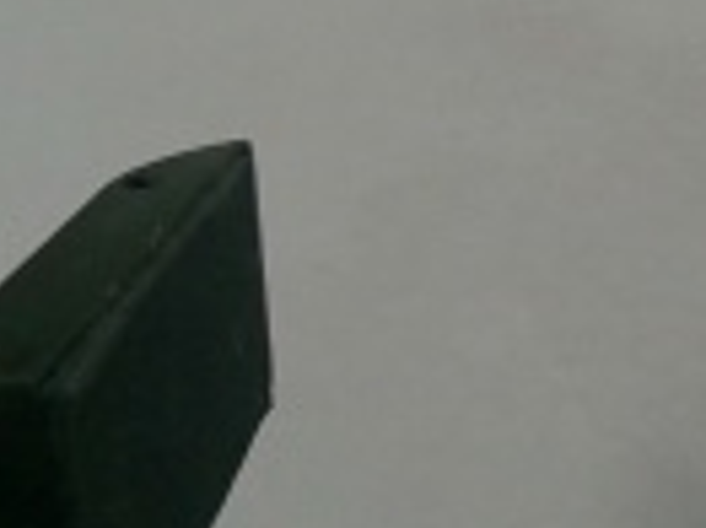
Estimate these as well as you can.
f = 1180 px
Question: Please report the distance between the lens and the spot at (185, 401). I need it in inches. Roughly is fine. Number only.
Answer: 3

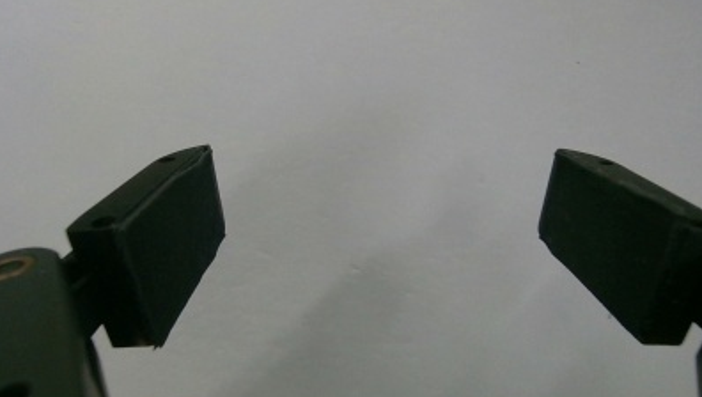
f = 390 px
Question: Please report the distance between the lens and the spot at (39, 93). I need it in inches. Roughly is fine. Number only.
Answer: 9

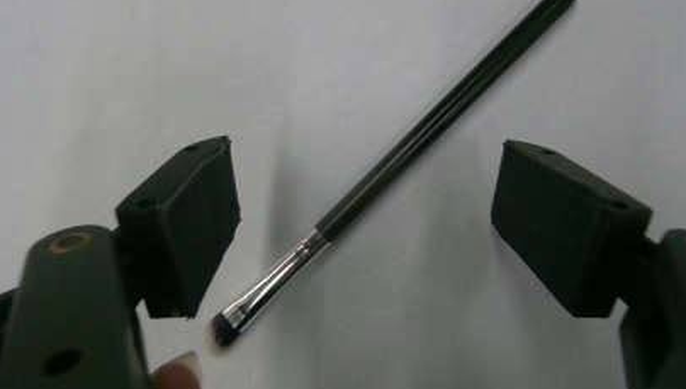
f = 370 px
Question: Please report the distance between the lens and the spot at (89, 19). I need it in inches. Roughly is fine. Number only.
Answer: 5

